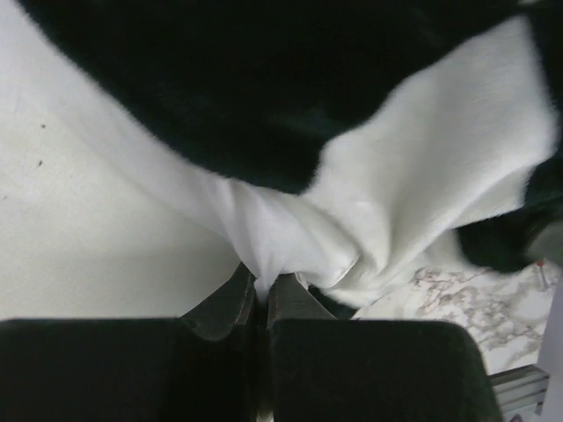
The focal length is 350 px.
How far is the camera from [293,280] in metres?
0.109

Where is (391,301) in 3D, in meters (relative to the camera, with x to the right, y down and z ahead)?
(0.144, 0.117, 0.464)

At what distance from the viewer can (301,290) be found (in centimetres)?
9.9

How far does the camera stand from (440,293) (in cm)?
50.3

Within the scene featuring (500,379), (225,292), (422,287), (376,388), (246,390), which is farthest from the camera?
(500,379)

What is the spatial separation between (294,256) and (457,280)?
0.468 metres

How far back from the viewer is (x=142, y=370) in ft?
0.102

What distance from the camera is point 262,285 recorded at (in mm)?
109

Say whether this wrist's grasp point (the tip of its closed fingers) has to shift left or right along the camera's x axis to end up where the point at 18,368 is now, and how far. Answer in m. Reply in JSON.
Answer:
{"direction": "left", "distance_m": 0.017}

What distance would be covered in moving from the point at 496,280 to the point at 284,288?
57.8 centimetres

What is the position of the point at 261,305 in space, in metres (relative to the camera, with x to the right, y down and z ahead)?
(-0.007, 0.028, 0.106)

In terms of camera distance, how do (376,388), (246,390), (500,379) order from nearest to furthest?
(376,388), (246,390), (500,379)

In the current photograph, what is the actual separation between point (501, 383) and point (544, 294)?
182 mm

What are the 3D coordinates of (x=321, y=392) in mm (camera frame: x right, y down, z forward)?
(3, 15, 29)

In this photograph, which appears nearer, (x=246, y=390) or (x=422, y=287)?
(x=246, y=390)

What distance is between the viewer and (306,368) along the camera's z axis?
3.0cm

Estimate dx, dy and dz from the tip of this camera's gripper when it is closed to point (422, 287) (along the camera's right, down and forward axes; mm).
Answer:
(202, 84, 335)

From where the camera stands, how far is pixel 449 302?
517mm

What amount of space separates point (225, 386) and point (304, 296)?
4.0 cm

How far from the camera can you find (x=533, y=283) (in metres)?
0.603

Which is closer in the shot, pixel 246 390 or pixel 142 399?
pixel 142 399

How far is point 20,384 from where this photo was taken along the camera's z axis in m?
0.030

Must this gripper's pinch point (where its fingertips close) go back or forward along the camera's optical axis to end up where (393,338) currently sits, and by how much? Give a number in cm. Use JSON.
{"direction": "back", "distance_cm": 11.7}

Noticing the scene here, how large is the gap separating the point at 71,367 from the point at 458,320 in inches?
23.74

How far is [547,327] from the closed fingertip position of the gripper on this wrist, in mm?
754

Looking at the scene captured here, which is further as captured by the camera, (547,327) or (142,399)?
(547,327)
